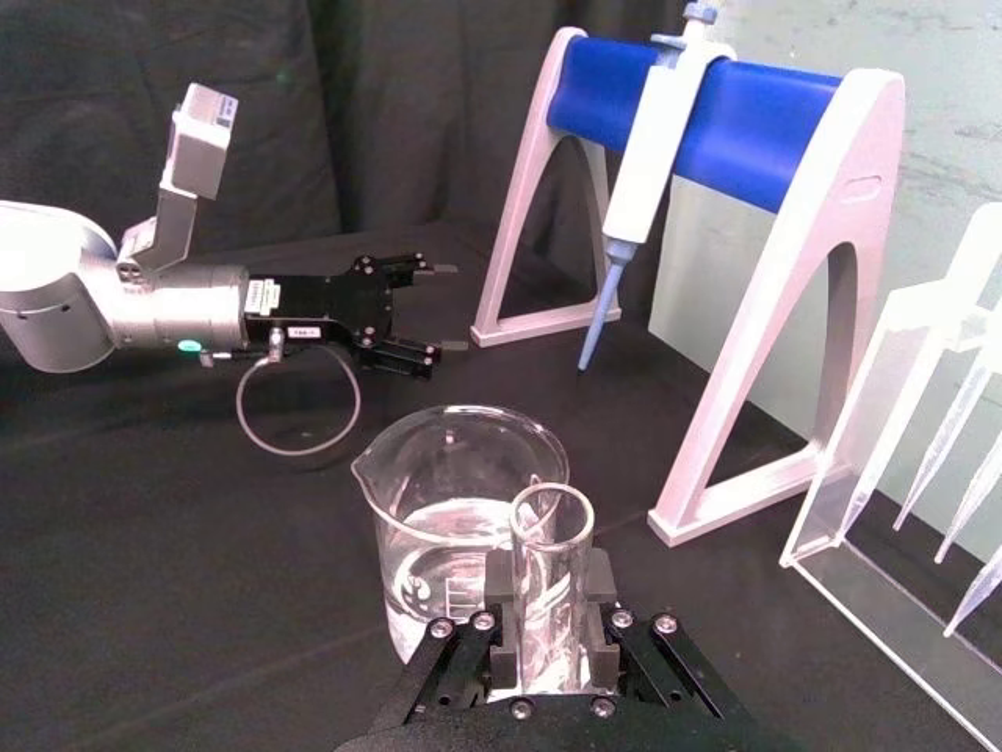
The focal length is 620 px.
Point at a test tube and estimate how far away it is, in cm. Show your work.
Location: (551, 603)
Edges: (514, 588), (584, 588)
Size in the image = 584 - 514 = 70 px
Real size ≈ 1.6 cm
Distance from the camera = focal length × real size / size in the image = 620 × 1.6 / 70 = 14.2 cm
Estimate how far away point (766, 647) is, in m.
0.338
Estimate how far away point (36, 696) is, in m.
0.305
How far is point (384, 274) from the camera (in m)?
0.448
